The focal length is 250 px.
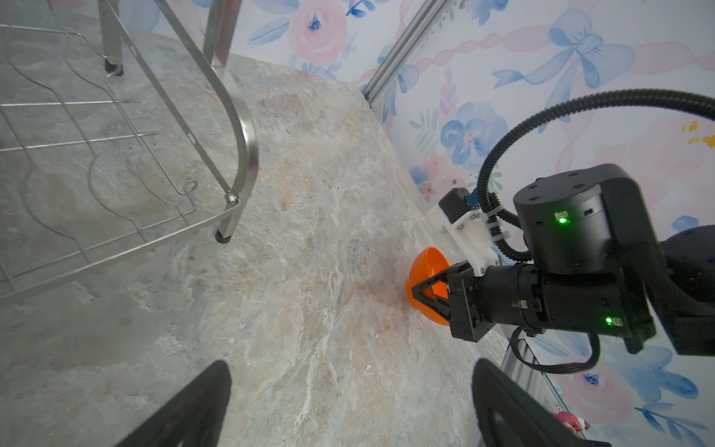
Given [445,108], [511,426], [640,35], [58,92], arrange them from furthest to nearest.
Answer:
[445,108] > [640,35] > [58,92] > [511,426]

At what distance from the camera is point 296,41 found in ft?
1.633

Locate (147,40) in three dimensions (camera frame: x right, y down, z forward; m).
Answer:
(-0.284, -0.246, 0.348)

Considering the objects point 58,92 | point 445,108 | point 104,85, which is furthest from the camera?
point 445,108

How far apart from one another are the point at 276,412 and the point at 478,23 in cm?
73.6

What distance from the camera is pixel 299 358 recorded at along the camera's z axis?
0.918 feet

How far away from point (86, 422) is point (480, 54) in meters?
0.769

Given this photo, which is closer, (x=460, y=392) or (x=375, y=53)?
(x=460, y=392)

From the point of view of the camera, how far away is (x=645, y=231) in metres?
0.167

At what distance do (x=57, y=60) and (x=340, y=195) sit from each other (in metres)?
0.360

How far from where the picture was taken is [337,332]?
12.64 inches

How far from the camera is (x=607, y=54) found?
425 mm

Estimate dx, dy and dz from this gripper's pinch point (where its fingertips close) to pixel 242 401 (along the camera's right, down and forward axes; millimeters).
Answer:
(-101, 99, 139)

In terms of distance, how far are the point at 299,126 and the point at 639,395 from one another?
2.691 feet

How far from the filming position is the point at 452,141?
62.2 cm

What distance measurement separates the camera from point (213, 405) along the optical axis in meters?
0.082

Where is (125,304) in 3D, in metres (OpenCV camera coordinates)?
(-0.194, 0.060, 0.214)

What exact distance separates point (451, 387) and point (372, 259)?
22.6 cm

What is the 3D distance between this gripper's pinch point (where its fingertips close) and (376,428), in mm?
266

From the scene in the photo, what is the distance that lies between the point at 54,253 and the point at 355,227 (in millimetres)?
335

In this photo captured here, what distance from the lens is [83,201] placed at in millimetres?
228

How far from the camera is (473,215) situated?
277mm

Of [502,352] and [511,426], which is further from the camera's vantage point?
[502,352]

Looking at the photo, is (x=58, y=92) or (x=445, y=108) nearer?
(x=58, y=92)

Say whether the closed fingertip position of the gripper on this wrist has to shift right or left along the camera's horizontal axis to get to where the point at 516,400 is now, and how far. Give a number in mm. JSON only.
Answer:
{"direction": "right", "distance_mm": 48}

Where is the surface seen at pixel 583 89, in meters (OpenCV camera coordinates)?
(0.419, -0.237, 0.453)

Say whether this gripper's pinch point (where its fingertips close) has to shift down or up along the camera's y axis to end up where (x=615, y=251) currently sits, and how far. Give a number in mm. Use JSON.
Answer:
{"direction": "up", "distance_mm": 36}
